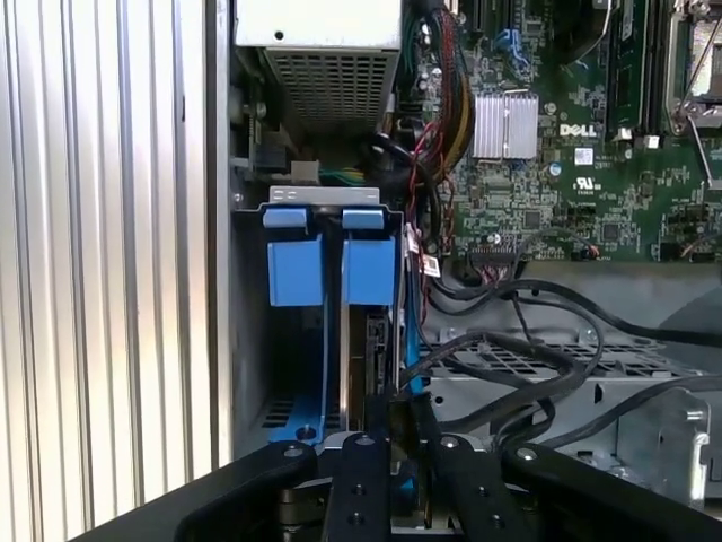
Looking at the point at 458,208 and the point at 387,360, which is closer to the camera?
the point at 387,360

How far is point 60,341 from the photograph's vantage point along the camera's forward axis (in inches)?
13.02

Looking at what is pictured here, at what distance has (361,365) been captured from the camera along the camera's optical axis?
0.191m

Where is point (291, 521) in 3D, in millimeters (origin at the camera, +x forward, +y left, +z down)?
(96, 15, 53)

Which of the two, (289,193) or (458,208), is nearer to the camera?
(289,193)

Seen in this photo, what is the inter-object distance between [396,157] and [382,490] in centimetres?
19.0

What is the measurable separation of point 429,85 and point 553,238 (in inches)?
5.53

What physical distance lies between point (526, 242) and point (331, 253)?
0.178m

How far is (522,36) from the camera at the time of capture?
12.13 inches

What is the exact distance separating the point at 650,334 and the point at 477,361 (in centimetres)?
12.0

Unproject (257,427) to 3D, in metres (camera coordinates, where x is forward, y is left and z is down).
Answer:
(0.227, 0.052, 0.077)

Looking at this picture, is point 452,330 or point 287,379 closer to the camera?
point 287,379

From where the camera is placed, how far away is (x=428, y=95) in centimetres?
30.9

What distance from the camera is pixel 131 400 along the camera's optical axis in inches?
13.23

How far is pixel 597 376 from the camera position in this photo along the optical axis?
0.824 ft

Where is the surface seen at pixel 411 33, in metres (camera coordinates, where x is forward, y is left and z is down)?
(0.276, -0.032, -0.151)

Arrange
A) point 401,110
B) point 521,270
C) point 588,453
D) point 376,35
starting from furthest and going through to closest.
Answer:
point 521,270
point 401,110
point 588,453
point 376,35

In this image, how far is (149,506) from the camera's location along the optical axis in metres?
0.082

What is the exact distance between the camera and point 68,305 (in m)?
0.329

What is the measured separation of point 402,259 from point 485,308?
16.9cm

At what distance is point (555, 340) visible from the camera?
13.25 inches

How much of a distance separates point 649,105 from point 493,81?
0.356 feet

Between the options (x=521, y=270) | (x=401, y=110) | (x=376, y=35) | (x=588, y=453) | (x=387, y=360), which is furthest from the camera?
(x=521, y=270)
